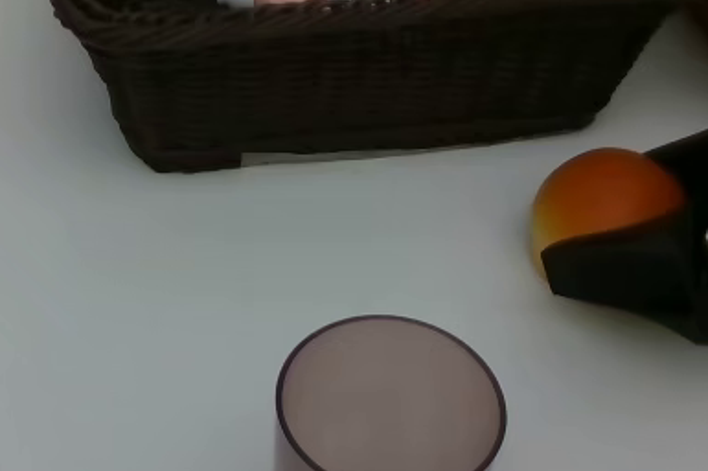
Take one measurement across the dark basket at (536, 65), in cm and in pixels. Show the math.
Real size ≈ 25.4 cm
Edges: (65, 25), (659, 25)
Size in the image = 659 − 65 = 594 px
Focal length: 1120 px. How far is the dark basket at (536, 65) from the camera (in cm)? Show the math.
Distance from the camera = focal length × real size / size in the image = 1120 × 25.4 / 594 = 47.9 cm
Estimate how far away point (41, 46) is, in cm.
60.4
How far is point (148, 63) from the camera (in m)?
0.469
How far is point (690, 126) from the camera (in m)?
0.559
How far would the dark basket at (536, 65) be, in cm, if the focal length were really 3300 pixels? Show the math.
Distance from the camera = focal length × real size / size in the image = 3300 × 25.4 / 594 = 141.1 cm
